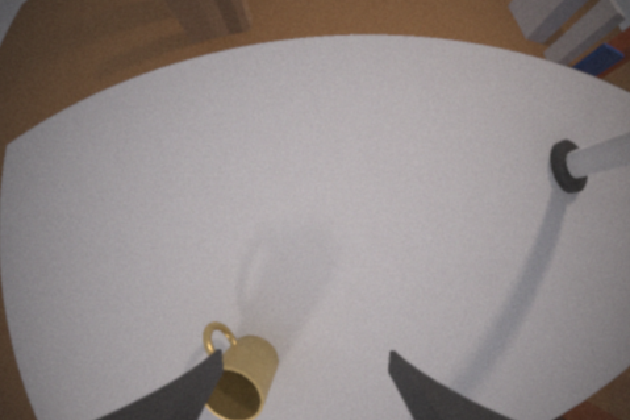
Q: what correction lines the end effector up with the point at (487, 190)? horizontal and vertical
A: Right: 24.4 cm; up: 12.0 cm
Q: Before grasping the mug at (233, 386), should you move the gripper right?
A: No
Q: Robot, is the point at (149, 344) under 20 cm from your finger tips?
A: No
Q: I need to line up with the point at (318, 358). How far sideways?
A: Right: 1.5 cm
